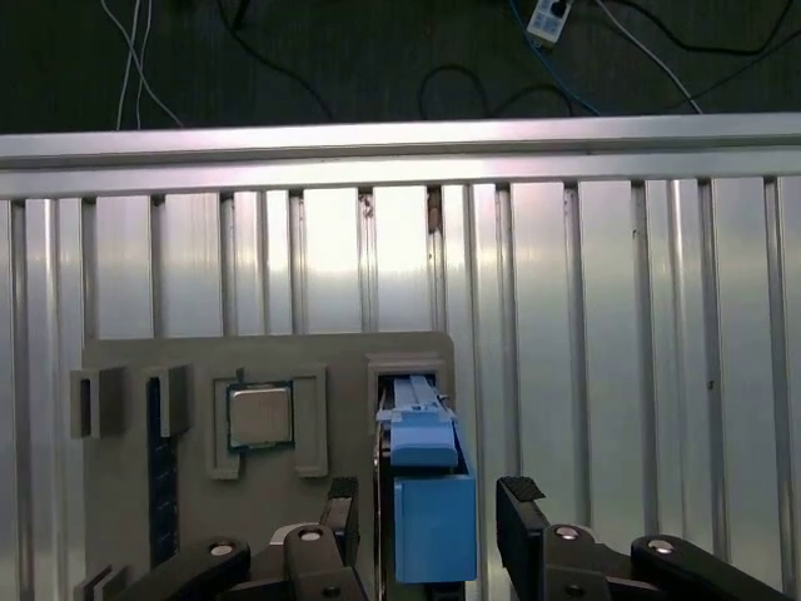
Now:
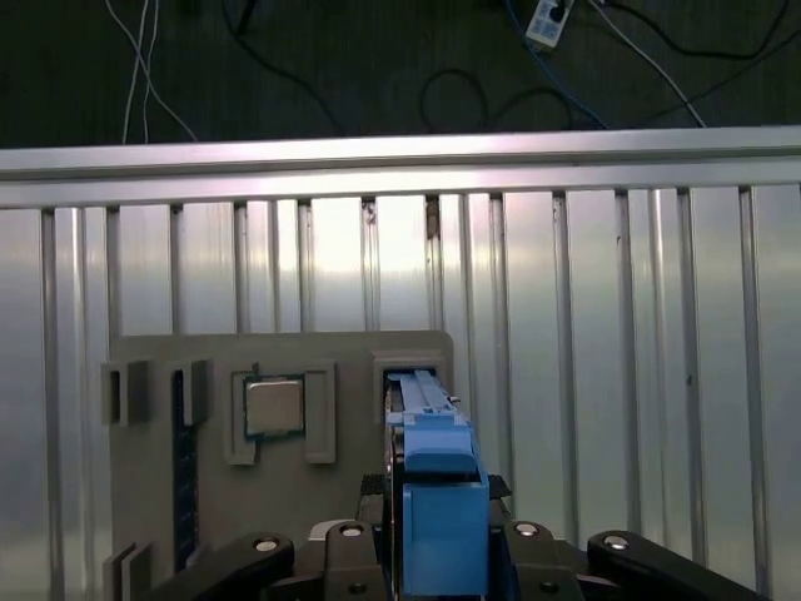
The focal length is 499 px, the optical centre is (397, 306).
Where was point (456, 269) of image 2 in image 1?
[459, 266]
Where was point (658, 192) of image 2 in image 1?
[678, 182]
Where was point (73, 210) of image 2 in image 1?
[45, 202]
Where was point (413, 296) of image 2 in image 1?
[414, 295]
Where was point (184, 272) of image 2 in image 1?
[166, 270]
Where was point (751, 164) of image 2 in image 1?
[777, 153]
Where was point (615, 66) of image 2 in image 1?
[617, 62]
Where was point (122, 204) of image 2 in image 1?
[99, 195]
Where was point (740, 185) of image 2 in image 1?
[765, 176]
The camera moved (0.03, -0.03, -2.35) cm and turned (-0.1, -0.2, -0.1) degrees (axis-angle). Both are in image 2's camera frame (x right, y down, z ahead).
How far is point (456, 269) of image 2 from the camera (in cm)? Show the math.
Same point in image 1: (459, 266)
Lens distortion: small
Corrected for the turn = (459, 266) rotated by (0.1, 0.2, 0.1) degrees = (461, 265)
Disparity in x = 461 − 456 = 5 px, too small to triangulate
Depth ≈ 31.1 cm
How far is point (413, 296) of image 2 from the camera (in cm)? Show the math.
Same point in image 1: (414, 295)
Lens distortion: small
Corrected for the turn = (414, 295) rotated by (0.1, 0.2, 0.1) degrees = (416, 294)
Disparity in x = 416 − 413 = 3 px, too small to triangulate
Depth ≈ 31.0 cm
